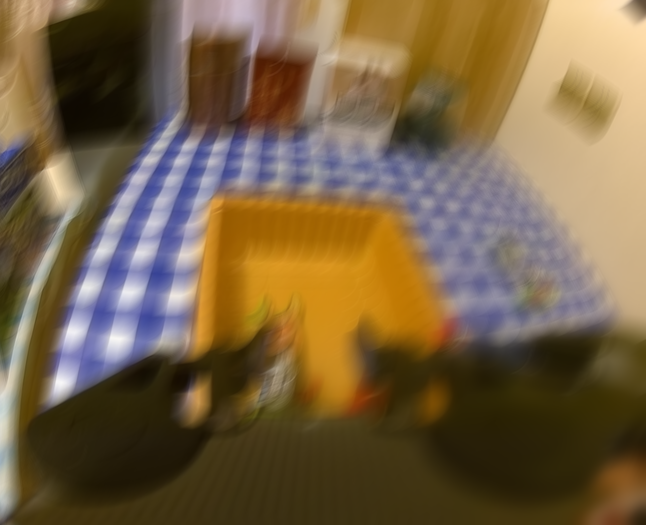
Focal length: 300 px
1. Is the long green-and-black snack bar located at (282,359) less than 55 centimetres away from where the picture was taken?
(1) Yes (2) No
1
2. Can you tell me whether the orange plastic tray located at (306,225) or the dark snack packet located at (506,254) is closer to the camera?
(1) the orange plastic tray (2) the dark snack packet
1
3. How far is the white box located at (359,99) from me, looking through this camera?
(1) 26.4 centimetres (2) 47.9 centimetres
2
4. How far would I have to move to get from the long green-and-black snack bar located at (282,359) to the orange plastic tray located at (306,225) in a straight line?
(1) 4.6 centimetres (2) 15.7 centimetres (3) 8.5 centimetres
2
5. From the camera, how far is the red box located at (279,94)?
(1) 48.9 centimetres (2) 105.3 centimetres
1
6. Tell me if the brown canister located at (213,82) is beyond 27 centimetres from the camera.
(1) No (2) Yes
2
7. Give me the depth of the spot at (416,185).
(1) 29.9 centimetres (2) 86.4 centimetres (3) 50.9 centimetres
3
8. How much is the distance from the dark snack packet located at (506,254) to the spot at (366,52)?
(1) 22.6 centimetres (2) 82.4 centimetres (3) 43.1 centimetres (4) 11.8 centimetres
3
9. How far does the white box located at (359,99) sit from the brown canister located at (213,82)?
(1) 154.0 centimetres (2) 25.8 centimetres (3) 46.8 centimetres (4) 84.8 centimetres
2
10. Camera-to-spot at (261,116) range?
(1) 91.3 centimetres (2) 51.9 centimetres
2
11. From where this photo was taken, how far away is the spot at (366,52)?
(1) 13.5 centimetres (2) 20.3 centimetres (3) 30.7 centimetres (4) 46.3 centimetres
4
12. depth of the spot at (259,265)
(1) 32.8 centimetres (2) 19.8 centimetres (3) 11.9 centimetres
1
